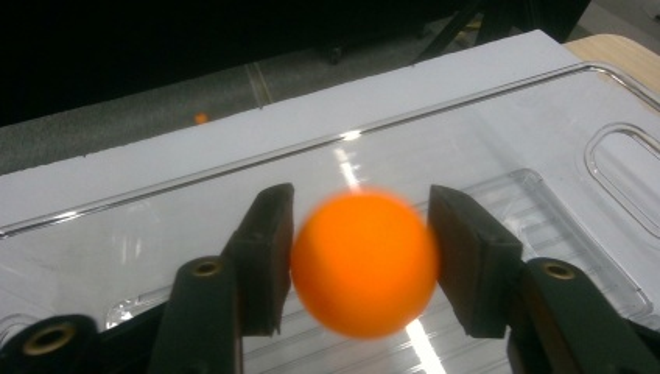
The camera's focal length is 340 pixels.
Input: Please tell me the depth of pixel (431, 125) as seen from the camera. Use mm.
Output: 227 millimetres
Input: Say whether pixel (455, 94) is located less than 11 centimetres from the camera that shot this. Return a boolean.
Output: False
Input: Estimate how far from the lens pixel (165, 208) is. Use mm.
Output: 200 millimetres
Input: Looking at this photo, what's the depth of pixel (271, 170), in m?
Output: 0.212 metres
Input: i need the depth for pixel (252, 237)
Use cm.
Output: 7.2 centimetres
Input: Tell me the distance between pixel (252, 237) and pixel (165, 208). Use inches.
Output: 6.0 inches
